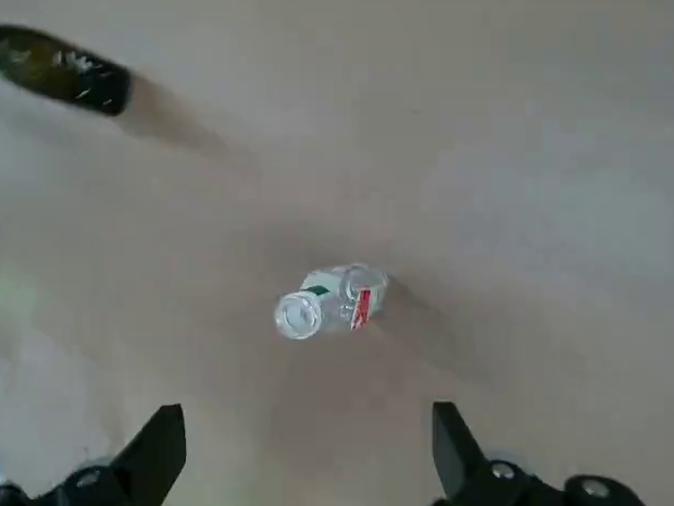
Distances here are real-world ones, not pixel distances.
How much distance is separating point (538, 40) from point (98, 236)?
713 mm

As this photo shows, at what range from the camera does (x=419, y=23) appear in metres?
0.506

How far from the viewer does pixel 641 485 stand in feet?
1.440

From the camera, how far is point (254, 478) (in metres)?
0.620

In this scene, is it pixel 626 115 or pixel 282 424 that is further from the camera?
pixel 282 424

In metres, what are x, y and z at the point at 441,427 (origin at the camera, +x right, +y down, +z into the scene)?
(0.033, 0.054, 0.129)

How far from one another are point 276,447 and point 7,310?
0.630 meters

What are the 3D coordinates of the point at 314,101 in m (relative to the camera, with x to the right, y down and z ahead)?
(-0.030, -0.201, 0.560)

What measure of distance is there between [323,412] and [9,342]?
2.234ft

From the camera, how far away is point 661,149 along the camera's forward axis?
1.385 feet

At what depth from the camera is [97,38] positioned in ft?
2.304

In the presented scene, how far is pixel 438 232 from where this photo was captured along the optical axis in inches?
19.97

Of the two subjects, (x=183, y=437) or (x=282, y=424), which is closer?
(x=183, y=437)

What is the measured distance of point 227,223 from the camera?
2.031 ft

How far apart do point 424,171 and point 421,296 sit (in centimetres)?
15.2

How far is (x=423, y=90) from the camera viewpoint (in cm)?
50.7

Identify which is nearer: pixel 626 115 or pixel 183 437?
pixel 183 437

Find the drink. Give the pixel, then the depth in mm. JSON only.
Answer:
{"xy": [327, 304], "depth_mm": 396}
